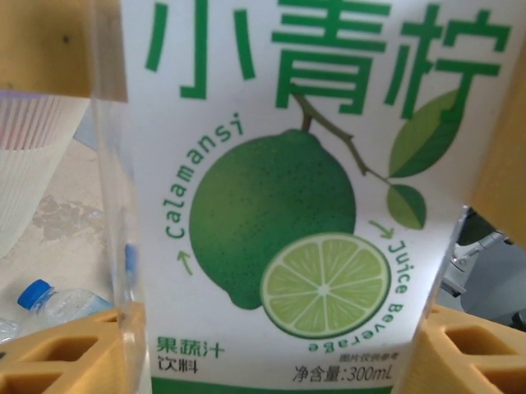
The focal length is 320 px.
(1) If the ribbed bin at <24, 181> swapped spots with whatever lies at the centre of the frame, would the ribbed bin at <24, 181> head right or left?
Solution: right
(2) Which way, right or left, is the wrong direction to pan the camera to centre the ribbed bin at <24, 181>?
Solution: right
